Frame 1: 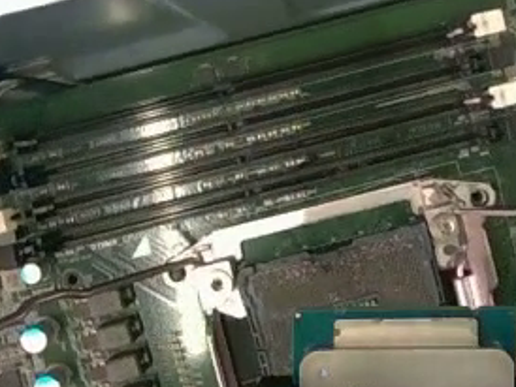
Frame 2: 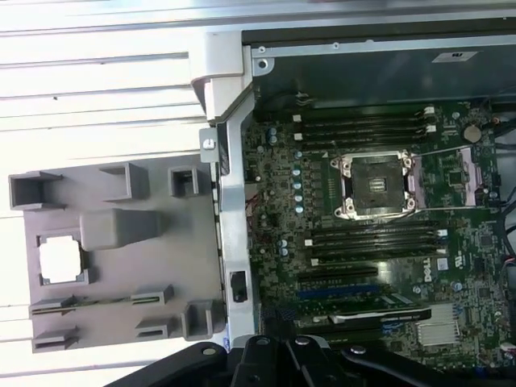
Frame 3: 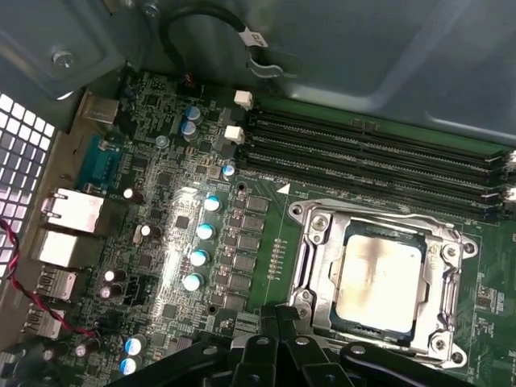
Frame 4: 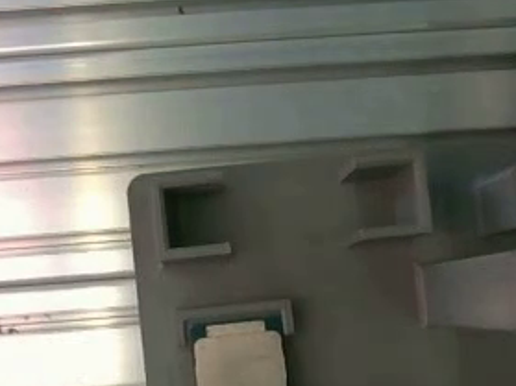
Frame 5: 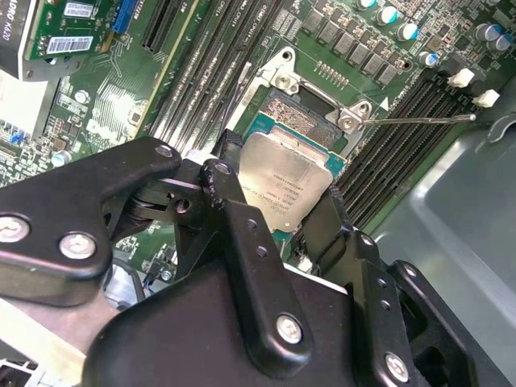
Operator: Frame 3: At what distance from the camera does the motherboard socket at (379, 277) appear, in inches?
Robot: The camera is 6.3 inches from the motherboard socket at (379, 277).
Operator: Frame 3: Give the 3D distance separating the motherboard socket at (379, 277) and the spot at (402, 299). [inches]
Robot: Around 0.6 inches, point to point.
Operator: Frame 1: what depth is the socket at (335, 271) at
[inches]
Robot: Somewhere near 8.9 inches.
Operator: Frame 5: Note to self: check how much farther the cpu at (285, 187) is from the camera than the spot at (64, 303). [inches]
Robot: It's 3.4 inches deeper.
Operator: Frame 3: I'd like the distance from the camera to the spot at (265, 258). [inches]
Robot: Looks like 6.7 inches.
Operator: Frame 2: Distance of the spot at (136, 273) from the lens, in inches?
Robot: The spot at (136, 273) sits about 14.3 inches away.
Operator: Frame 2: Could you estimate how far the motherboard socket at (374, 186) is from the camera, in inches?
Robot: Its depth is about 14.1 inches.
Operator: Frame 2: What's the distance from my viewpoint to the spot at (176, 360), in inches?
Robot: The spot at (176, 360) sits about 3.9 inches away.
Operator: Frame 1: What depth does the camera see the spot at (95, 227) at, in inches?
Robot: About 9.3 inches.
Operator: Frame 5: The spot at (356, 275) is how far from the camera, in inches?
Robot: Close to 3.9 inches.
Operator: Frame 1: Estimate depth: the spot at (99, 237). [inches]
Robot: About 9.2 inches.
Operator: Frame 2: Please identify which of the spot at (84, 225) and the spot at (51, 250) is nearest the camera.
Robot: The spot at (84, 225) is closer.
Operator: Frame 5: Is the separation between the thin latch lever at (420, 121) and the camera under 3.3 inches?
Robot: No.
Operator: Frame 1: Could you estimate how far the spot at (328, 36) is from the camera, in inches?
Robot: The spot at (328, 36) sits about 8.7 inches away.
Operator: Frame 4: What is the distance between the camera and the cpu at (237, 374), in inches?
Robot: Somewhere near 13.6 inches.
